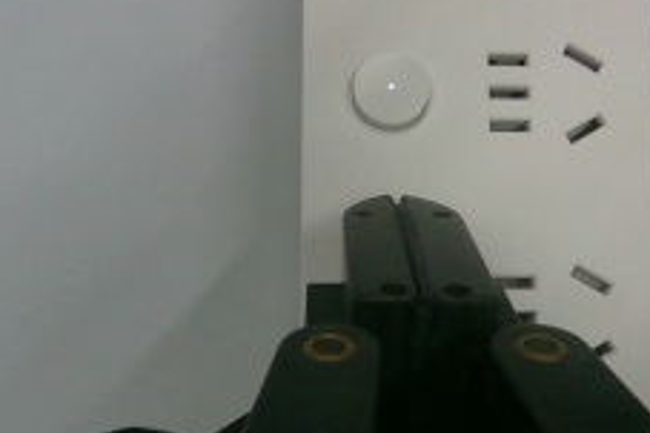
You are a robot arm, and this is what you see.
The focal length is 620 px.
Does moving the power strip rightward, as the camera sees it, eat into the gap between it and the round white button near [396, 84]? No.
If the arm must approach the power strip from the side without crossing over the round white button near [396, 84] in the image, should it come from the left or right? Right.
